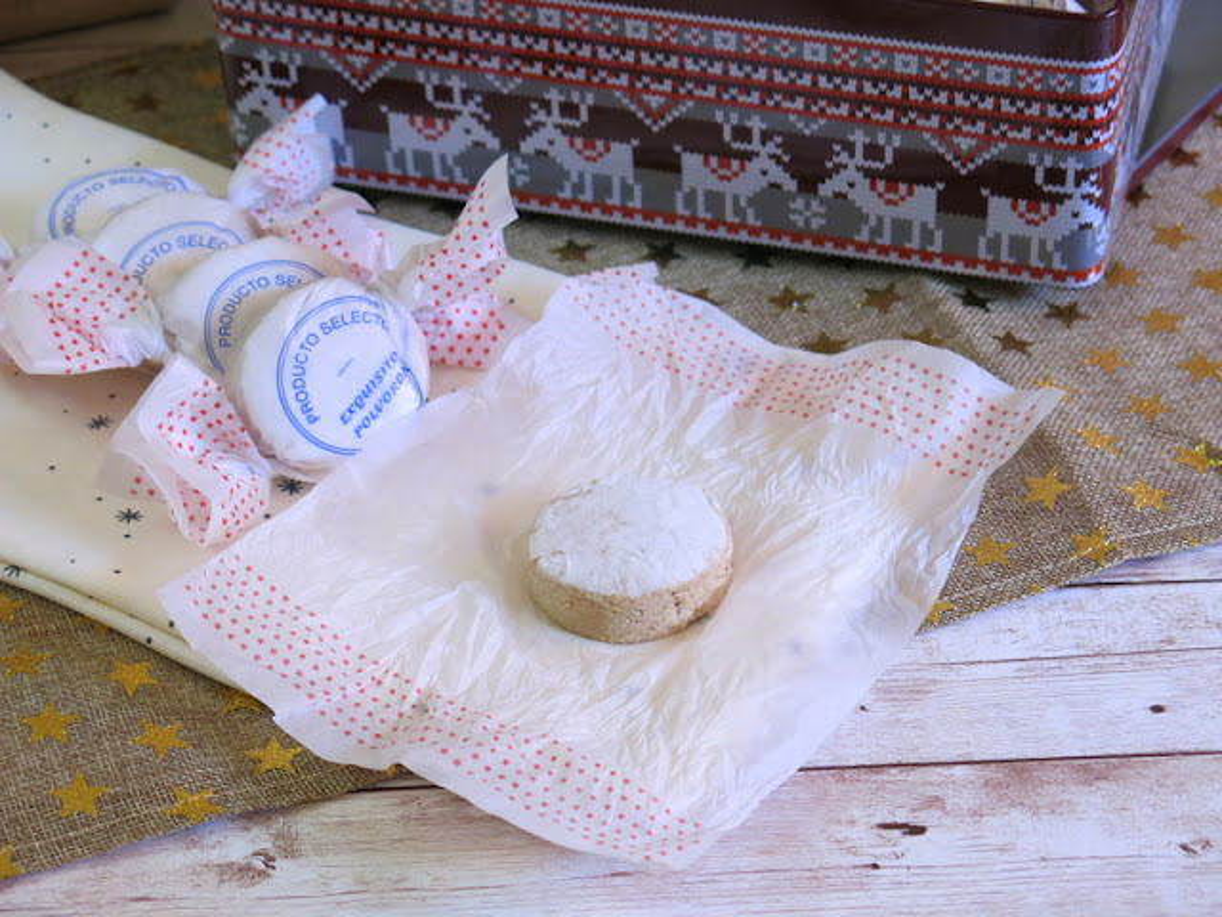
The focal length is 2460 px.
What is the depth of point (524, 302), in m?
0.668
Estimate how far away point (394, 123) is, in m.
0.706
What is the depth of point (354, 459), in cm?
60.1
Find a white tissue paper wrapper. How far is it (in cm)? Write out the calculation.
Pixel: (548, 700)
Endpoints: (243, 684), (1053, 402)
Span in the image = √((1053 − 243)² + (684 − 402)²) = 858 px
True span ≈ 20.0 cm
Depth = focal length × true span / span in the image = 2460 × 20.0 / 858 = 57.3 cm
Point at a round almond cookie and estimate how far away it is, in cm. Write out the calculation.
Pixel: (629, 558)
Endpoints: (527, 570), (732, 547)
Span in the image = √((732 − 527)² + (570 − 547)²) = 206 px
True span ≈ 4.7 cm
Depth = focal length × true span / span in the image = 2460 × 4.7 / 206 = 56.1 cm
